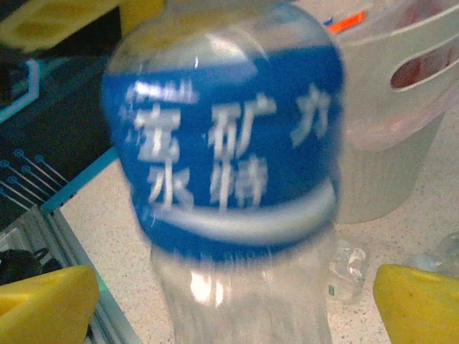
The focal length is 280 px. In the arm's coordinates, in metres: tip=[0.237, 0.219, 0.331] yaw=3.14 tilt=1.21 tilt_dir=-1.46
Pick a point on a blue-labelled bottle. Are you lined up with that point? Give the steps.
Blue-labelled bottle: pixel (222, 94)
Going straight down, the gripper lands: below the image
Offset right in the image ≈ 0.015 m
Offset up in the image ≈ 0.015 m
Image right, in the arm's axes = (cos(yaw), sin(yaw)) = (cos(3.14), sin(3.14)) = (-1.000, 0.002)
Image up, in the arm's axes = (-sin(yaw), cos(yaw)) = (-0.002, -1.000)
Move = offset right × image right + offset up × image up = 0.015 × (-1.000, 0.002) + 0.015 × (-0.002, -1.000) = (-0.015, -0.015) m
Target = tip + move = (0.237, 0.219) + (-0.015, -0.015) = (0.222, 0.204) m
Length of the move = √((-0.015)² + (-0.015)²) = 0.021 m
Lined up (within 0.02 m)? 0.021 ≥ 0.02, so no
